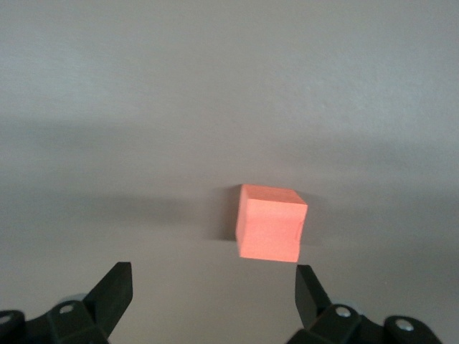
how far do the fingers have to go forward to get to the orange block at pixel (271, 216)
10.4 centimetres

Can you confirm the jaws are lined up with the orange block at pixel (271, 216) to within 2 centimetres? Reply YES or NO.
NO

